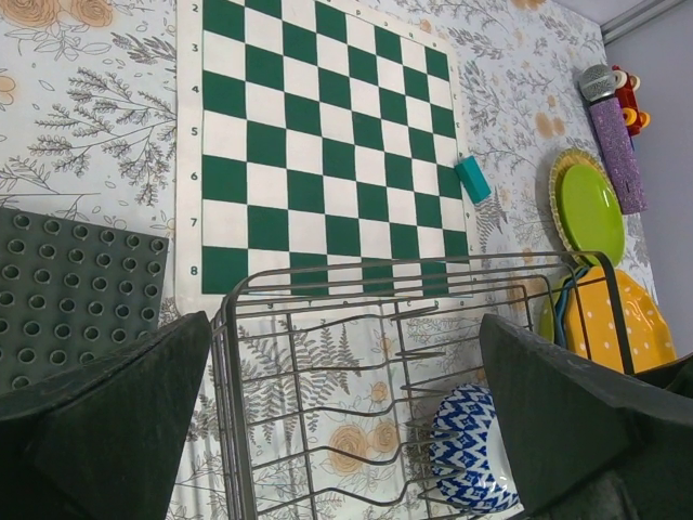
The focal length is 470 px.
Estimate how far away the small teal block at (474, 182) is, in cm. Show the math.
True span ≈ 5.0 cm
Endpoints: (462, 160), (483, 198)
Span in pixels = √((483 − 462)² + (198 − 160)²) = 43 px
Distance from the camera = focal length × true span / span in pixels = 470 × 5.0 / 43 = 54.7 cm
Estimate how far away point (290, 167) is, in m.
0.409
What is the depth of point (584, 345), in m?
0.549
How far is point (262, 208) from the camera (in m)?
0.386
